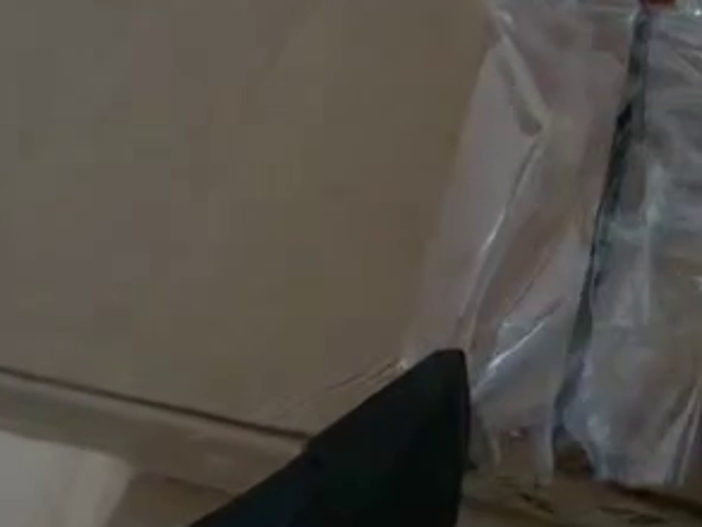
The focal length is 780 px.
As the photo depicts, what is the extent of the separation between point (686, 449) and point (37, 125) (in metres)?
0.121

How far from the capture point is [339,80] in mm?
133

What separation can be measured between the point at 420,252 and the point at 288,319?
0.022 metres

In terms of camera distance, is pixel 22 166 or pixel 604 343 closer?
pixel 604 343

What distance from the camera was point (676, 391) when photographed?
97 millimetres

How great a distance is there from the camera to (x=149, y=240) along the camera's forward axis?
13.3 cm

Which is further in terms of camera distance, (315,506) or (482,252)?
(482,252)

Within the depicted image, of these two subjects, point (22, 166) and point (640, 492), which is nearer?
point (640, 492)

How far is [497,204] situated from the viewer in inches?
4.40

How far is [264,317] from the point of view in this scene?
4.79 inches

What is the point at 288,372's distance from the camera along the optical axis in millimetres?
117

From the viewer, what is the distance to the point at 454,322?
108mm

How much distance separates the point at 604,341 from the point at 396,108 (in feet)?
0.171

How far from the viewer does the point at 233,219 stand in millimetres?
130

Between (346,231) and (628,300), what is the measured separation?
4.5 centimetres

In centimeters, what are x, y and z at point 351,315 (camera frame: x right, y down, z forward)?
(0.0, 0.8, 11.7)

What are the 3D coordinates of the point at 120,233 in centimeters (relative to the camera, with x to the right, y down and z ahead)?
(-3.6, -0.5, 13.5)

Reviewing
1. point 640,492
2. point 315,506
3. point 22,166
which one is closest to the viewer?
point 315,506

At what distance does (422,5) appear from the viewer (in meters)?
0.133

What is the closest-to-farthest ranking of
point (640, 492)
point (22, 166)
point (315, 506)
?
point (315, 506), point (640, 492), point (22, 166)

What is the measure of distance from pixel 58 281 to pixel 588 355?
0.085 meters

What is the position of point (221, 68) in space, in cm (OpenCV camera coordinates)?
(-2.2, -3.4, 14.2)
